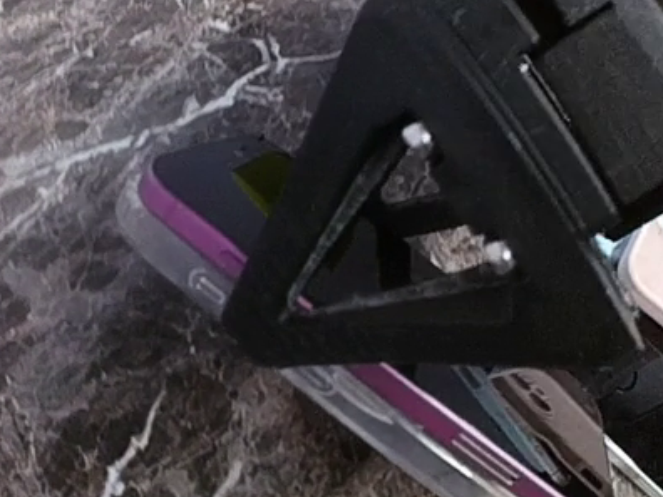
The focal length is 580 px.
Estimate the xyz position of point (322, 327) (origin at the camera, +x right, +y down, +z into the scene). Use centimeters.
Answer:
(-0.2, 1.5, 11.0)

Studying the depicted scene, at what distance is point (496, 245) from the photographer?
0.267 ft

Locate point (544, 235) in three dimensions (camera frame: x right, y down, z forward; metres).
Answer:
(0.030, -0.002, 0.076)

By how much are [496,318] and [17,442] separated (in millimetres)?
159

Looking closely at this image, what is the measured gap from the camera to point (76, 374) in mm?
181

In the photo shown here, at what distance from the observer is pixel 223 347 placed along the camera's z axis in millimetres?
198

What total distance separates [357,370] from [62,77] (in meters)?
0.23

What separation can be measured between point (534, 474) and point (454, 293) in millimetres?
54

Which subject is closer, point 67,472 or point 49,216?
point 67,472

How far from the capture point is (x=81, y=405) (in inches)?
6.89

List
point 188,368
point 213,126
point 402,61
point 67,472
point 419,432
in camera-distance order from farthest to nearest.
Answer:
point 213,126
point 188,368
point 67,472
point 419,432
point 402,61

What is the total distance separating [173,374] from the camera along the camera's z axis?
188 mm

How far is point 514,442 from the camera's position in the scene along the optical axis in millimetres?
121

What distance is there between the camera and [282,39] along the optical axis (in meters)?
0.31

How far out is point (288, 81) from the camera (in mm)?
290

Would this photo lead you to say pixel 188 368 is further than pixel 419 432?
Yes

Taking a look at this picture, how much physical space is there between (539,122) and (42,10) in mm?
331

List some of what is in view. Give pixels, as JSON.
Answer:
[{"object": "clear phone case", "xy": [355, 410]}]
